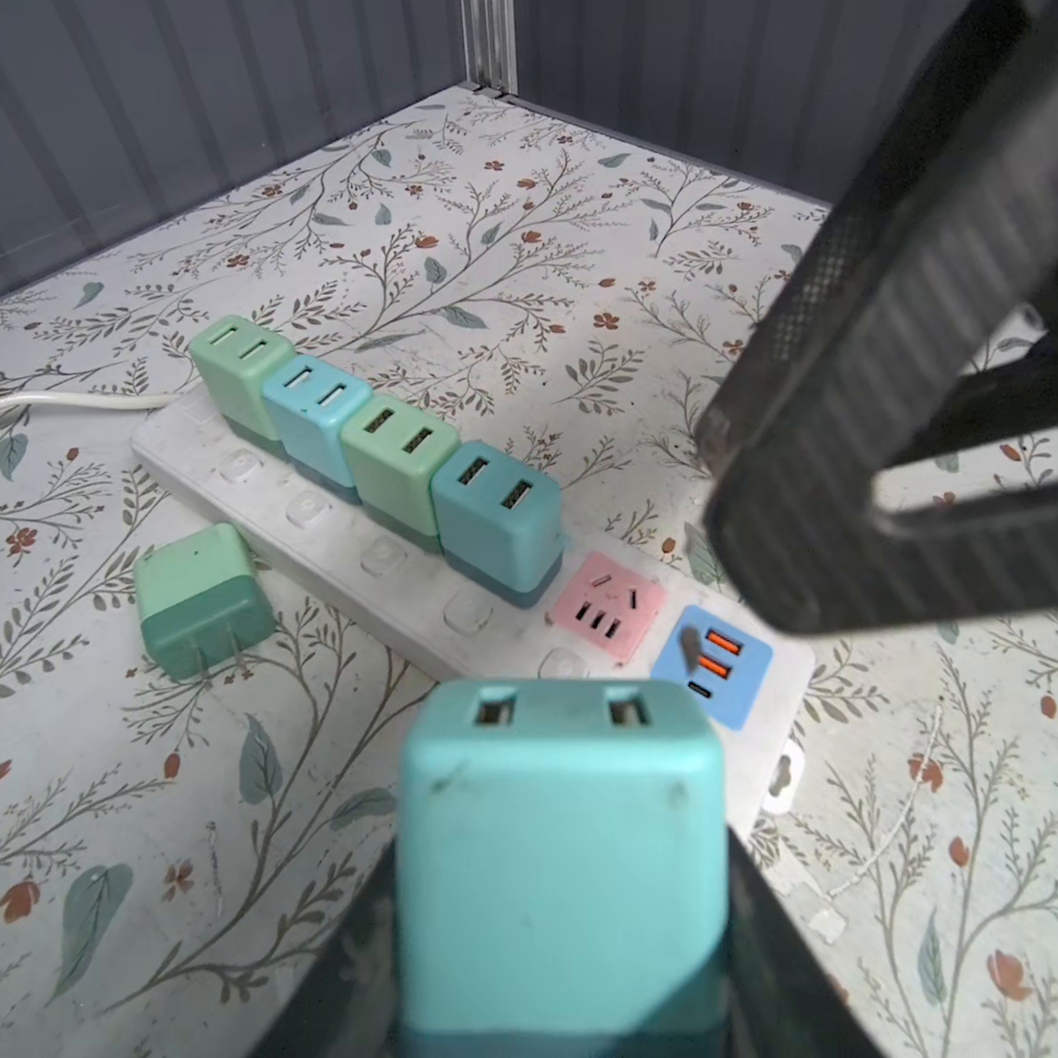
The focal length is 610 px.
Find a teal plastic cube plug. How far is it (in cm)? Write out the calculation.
Position in the image: (197, 589)
Edges: (173, 542), (223, 661)
Span in the image = √((223 - 173)² + (661 - 542)²) = 129 px
Physical span ≈ 5.1 cm
Distance = focal length · physical span / span in the image = 610 · 5.1 / 129 = 24.1 cm
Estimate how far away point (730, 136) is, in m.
0.562
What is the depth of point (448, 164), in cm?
50.4
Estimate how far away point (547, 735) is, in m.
0.074
